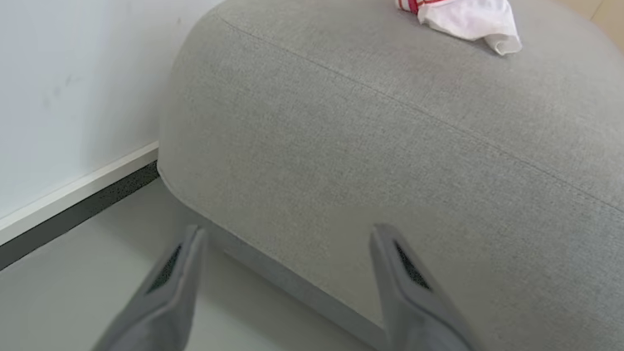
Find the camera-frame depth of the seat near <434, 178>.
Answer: 0.351 meters
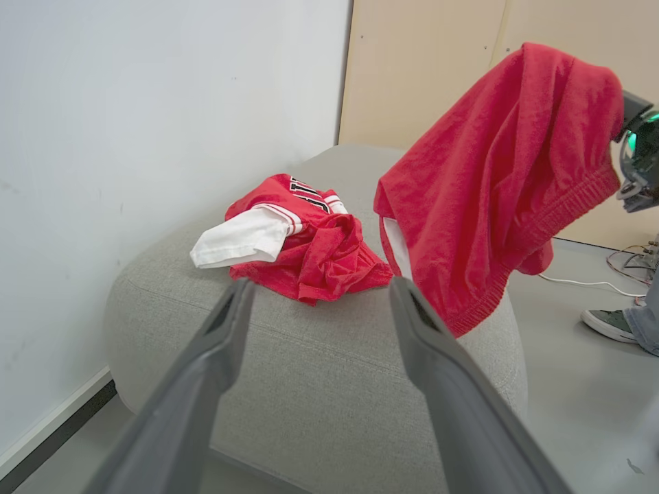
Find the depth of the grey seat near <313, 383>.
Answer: 0.352 meters
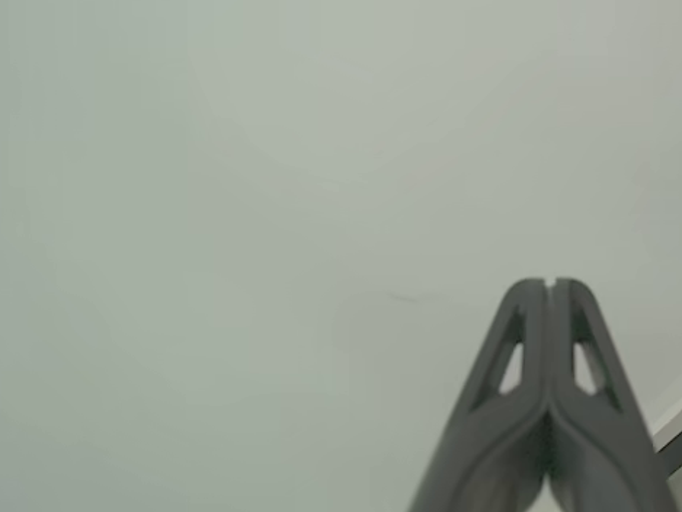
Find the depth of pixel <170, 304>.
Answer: 0.712 meters
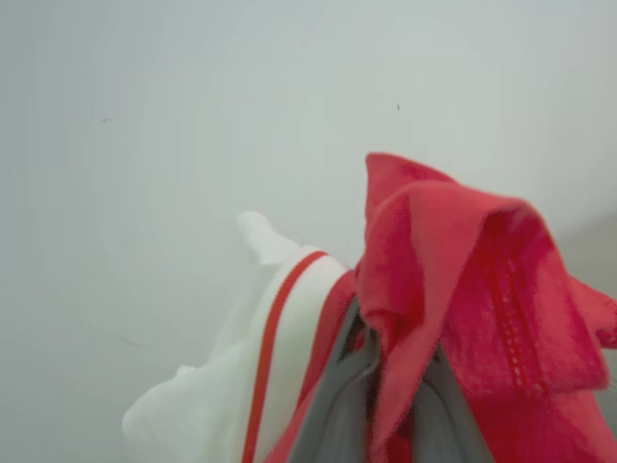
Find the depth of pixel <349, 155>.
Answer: 0.557 meters
